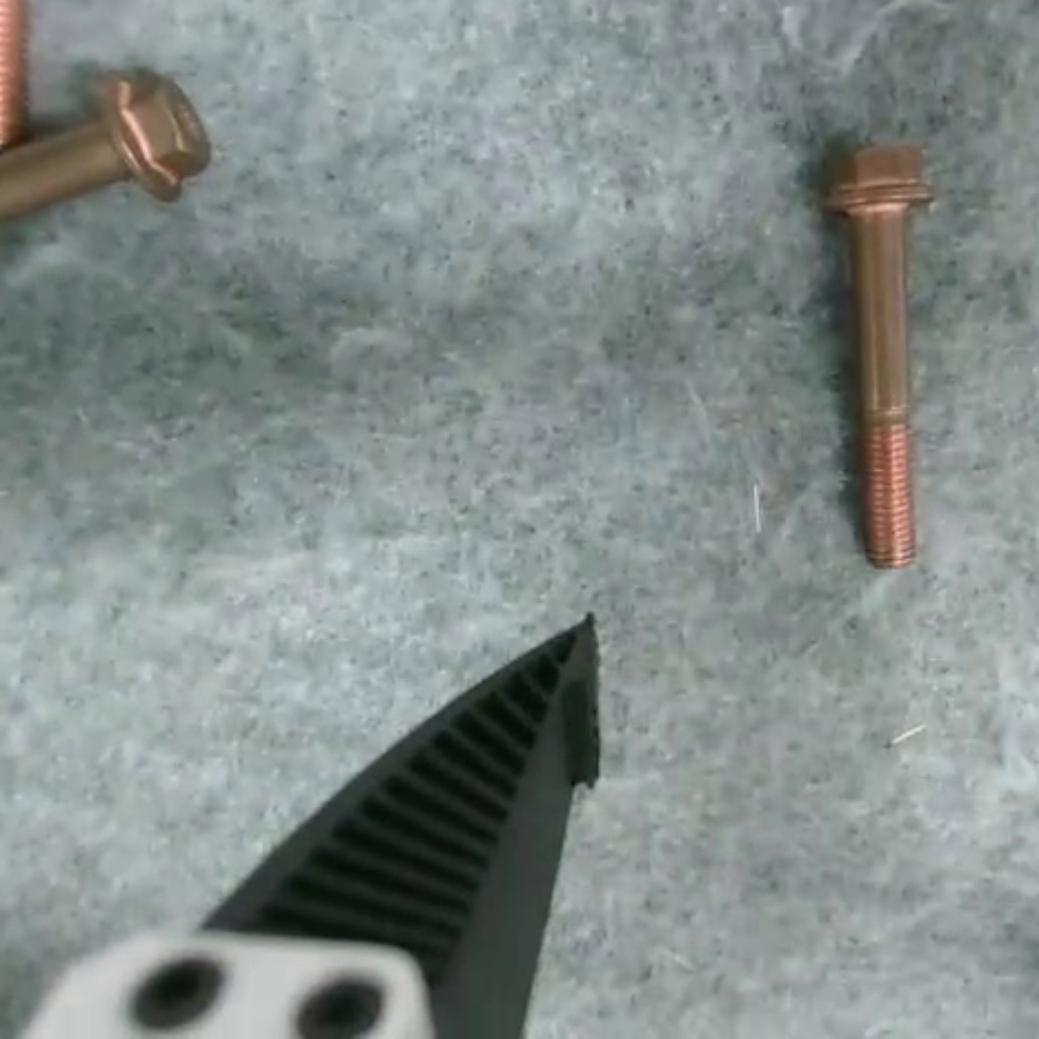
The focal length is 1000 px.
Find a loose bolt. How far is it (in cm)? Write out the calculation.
Pixel: (884, 352)
Opposite edges: (877, 145), (877, 566)
Size in pixels = 566 - 145 = 421 px
Actual size ~ 7.5 cm
Depth = focal length * actual size / size in pixels = 1000 * 7.5 / 421 = 17.8 cm
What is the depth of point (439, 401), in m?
0.18
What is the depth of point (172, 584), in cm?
17.7
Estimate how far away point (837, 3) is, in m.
0.18
